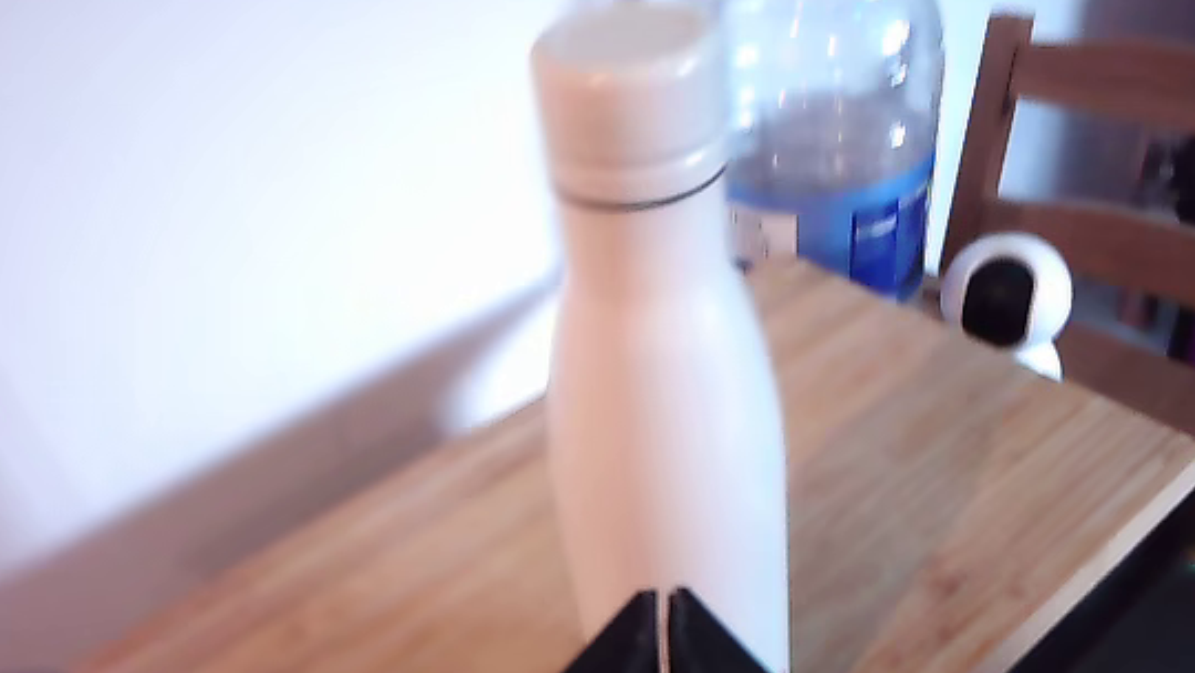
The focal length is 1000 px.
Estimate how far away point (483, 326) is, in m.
0.670
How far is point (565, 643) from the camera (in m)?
0.412
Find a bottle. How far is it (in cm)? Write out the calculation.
Pixel: (664, 404)
Endpoints: (554, 350), (764, 341)
Size in pixels = sqrt((764 - 554)**2 + (350 - 341)**2) = 210 px
Physical size ~ 5.4 cm
Distance = focal length * physical size / size in pixels = 1000 * 5.4 / 210 = 25.7 cm
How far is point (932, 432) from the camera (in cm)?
48.7
